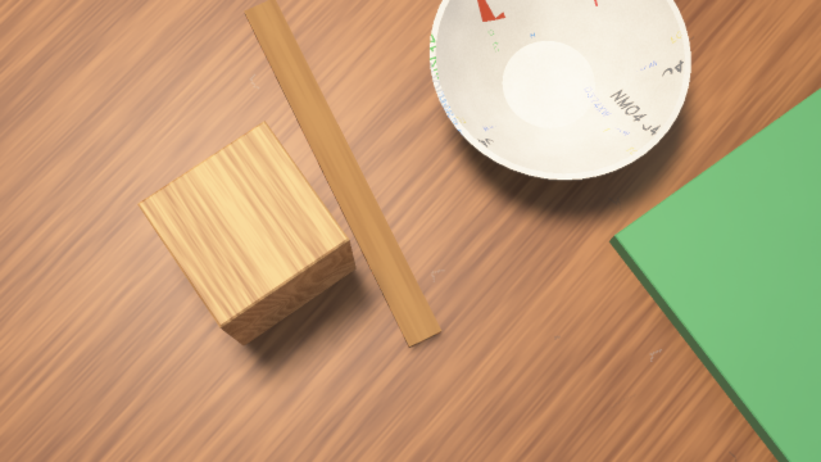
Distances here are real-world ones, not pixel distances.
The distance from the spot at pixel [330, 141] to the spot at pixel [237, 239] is 7cm.
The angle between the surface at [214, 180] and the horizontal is 0°.
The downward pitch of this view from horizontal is 77°.
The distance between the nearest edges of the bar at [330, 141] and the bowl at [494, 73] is 4cm.
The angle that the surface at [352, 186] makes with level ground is 0°.
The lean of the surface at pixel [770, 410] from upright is 90°.
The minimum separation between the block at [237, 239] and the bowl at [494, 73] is 6cm.
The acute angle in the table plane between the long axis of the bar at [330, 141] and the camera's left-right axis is 64°.
